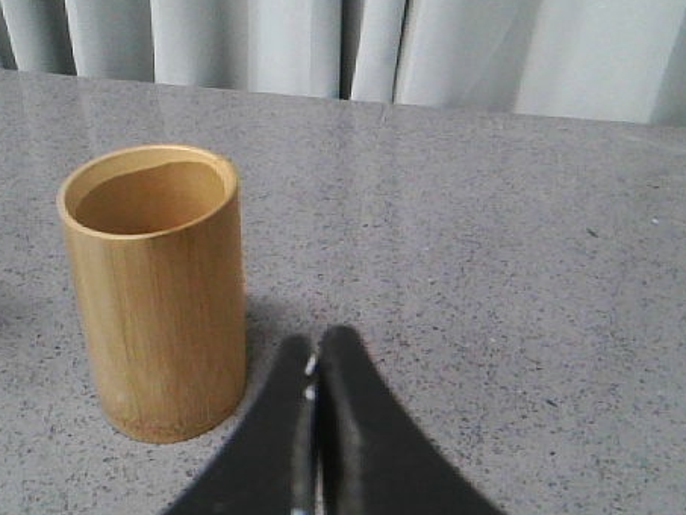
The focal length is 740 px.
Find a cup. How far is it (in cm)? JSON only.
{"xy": [149, 212], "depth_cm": 38.7}
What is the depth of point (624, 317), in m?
0.46
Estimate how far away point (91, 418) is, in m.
0.39
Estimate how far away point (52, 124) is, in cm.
66.5
